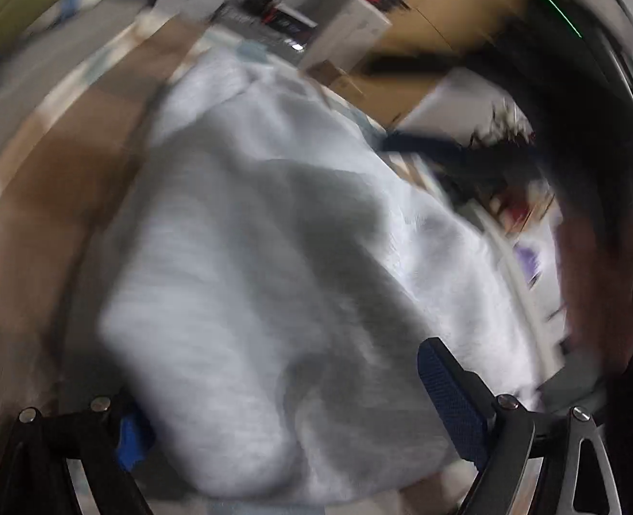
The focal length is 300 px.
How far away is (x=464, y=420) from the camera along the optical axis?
0.068m

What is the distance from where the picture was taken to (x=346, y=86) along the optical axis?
3.651ft

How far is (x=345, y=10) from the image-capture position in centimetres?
102.1

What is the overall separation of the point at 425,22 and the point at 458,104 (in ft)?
2.223

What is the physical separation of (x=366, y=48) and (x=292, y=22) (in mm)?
427

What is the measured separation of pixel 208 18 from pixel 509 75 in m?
1.493

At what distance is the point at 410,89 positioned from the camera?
1.860 m

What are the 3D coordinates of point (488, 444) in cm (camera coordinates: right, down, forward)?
(4.6, 4.8, 5.7)

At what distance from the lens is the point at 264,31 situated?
0.940 meters

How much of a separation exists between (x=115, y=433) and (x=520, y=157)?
156 millimetres

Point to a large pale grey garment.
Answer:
[255,245]

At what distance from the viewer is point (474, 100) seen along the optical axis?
1.734 m

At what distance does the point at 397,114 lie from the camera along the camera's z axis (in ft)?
6.636

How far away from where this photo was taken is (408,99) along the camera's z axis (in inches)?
75.76

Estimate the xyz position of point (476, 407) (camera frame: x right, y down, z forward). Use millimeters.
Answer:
(44, 40, 65)
